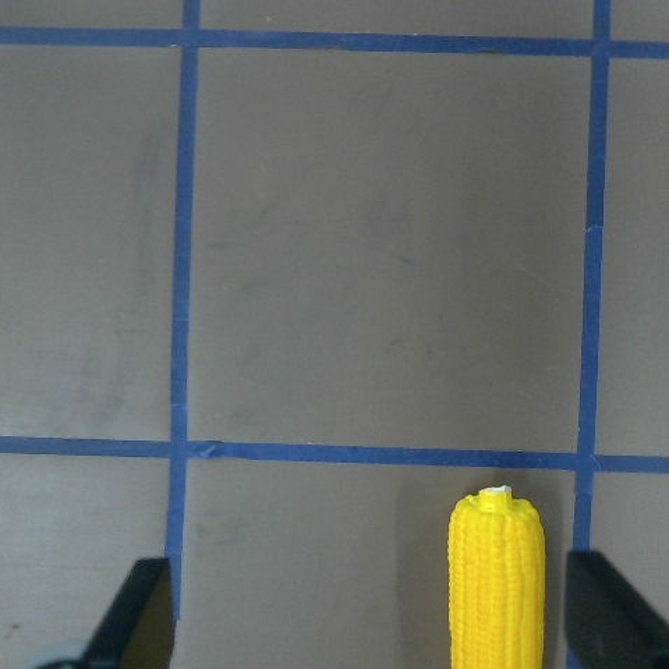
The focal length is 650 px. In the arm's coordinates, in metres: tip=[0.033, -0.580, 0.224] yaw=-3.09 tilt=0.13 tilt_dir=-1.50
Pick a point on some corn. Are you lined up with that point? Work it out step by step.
Corn: at (498, 544)
Going straight down, the gripper lands at: (342, 446)
Offset right in the image ≈ 0.078 m
Offset up in the image ≈ -0.045 m
Image right, in the arm's axes = (cos(yaw), sin(yaw)) = (cos(-3.09), sin(-3.09)) = (-0.999, -0.052)
Image up, in the arm's axes = (-sin(yaw), cos(yaw)) = (0.052, -0.999)
Move = offset right × image right + offset up × image up = 0.078 × (-0.999, -0.052) + (-0.045) × (0.052, -0.999) = (-0.080, 0.041) m
Target = tip + move = (0.033, -0.580) + (-0.080, 0.041) = (-0.047, -0.539) m
Distance to move = √((-0.080)² + 0.041²) = 0.090 m
Lined up (within 0.02 m)? 0.090 ≥ 0.02, so no
